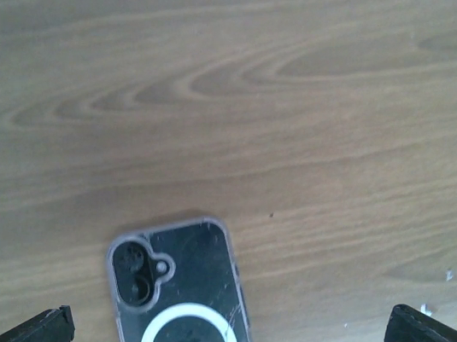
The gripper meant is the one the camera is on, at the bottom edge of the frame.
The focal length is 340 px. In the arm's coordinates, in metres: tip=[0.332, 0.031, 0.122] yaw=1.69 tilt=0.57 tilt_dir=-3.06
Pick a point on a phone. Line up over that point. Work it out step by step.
Phone: pixel (179, 306)
Going straight down, the gripper lands at: (223, 287)
Error right in the image ≈ -0.026 m
Error up in the image ≈ -0.011 m
Image right, in the arm's axes = (cos(yaw), sin(yaw)) = (cos(1.69), sin(1.69)) = (-0.119, 0.993)
Image up, in the arm's axes = (-sin(yaw), cos(yaw)) = (-0.993, -0.119)
Move = error right · image right + error up · image up = -0.026 · (-0.119, 0.993) + (-0.011) · (-0.993, -0.119) = (0.014, -0.025) m
New position = tip + move = (0.332, 0.031) + (0.014, -0.025) = (0.346, 0.006) m
Distance to move = √(0.014² + (-0.025)²) = 0.029 m
Already lined up (within 0.02 m)? 0.029 ≥ 0.02, so no
